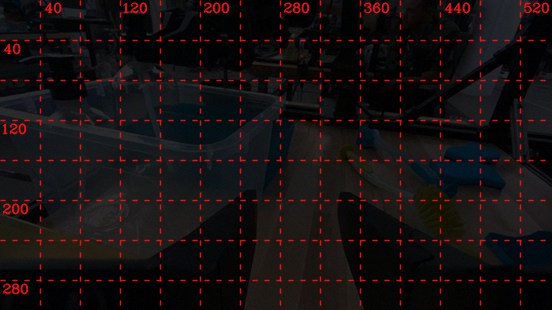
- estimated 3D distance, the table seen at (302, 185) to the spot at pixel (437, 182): 22.3 centimetres
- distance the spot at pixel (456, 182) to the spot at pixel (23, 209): 63.4 centimetres
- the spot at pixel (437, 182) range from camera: 44.8 centimetres
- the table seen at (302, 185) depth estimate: 42.0 centimetres
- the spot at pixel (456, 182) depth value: 48.0 centimetres
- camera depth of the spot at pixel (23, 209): 33.4 centimetres
